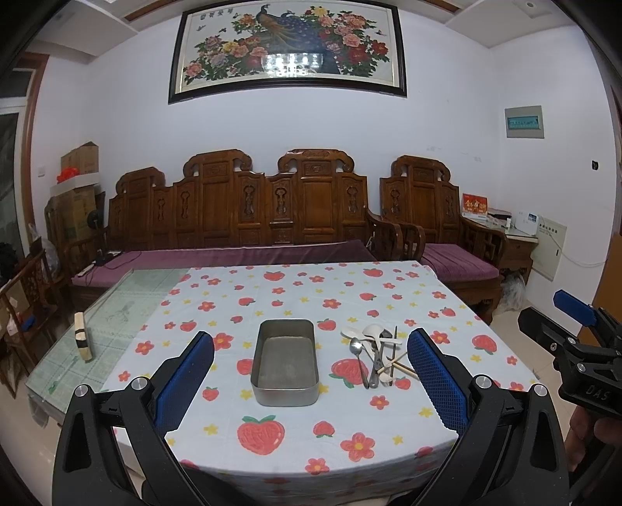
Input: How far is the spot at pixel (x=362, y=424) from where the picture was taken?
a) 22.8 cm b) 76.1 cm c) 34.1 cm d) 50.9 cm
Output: c
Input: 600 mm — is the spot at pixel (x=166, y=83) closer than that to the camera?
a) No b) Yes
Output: a
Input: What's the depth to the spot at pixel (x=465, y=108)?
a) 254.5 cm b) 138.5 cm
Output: b
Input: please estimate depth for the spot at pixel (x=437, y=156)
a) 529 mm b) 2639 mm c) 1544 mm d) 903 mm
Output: c
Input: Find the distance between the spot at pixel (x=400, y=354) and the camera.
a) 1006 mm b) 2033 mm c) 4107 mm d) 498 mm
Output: d
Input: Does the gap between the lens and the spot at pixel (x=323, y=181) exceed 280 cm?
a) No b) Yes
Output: a
